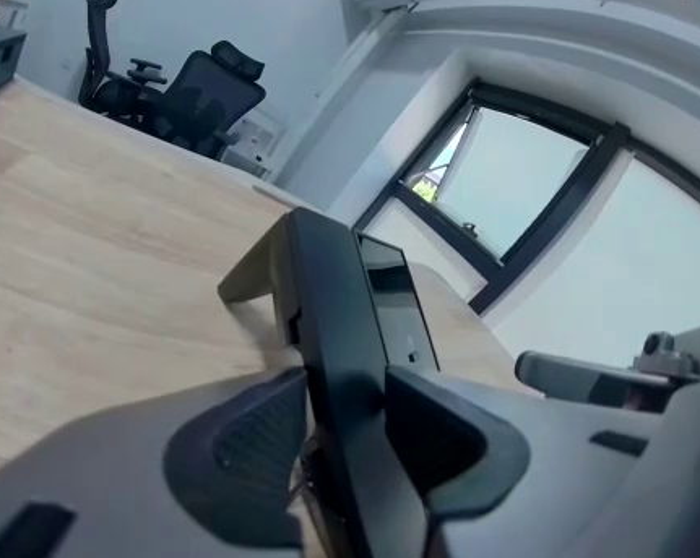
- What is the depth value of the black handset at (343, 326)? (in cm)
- The depth is 10.9 cm.
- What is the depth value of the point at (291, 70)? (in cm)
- The depth is 151.8 cm.
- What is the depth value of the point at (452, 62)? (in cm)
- The depth is 100.5 cm.
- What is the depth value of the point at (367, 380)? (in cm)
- The depth is 10.7 cm.
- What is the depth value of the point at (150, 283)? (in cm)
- The depth is 13.4 cm.
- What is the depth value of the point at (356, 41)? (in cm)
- The depth is 130.4 cm.
